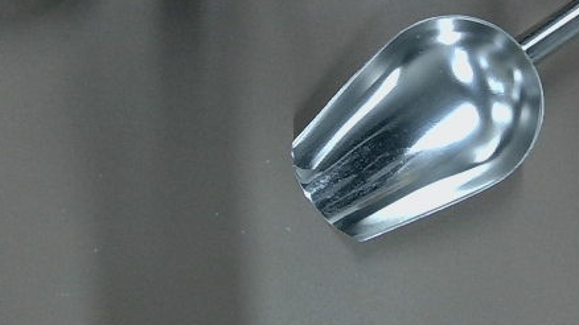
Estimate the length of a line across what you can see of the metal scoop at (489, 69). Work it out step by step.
Physical size ≈ 8.3 cm
Endpoints: (466, 16), (527, 154)
Apparent size = √((527 - 466)² + (154 - 16)²) = 151 px
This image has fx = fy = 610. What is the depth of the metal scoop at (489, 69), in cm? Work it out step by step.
Distance from the camera = focal length × physical size / apparent size = 610 × 8.3 / 151 = 33.5 cm
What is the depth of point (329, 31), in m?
0.372
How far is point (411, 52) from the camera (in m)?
0.346
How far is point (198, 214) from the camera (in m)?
0.371
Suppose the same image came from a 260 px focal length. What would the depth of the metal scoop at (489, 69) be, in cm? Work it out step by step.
Distance from the camera = focal length × physical size / apparent size = 260 × 8.3 / 151 = 14.3 cm
